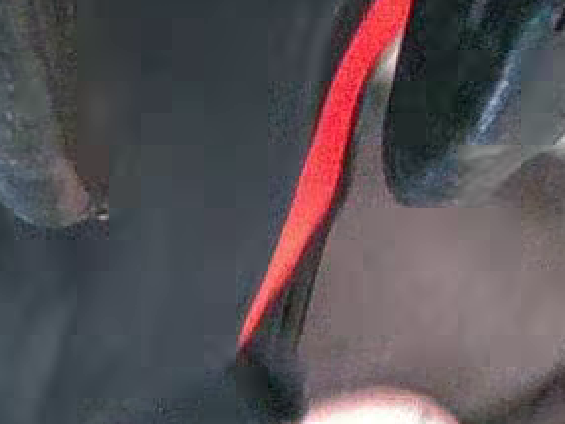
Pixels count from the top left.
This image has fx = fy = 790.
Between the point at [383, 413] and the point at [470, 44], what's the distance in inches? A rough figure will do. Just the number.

29

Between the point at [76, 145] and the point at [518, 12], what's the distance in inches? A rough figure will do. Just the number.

2

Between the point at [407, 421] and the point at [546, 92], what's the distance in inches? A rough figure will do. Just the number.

29

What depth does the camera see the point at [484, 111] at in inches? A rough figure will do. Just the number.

3

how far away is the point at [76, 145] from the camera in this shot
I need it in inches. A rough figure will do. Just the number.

3

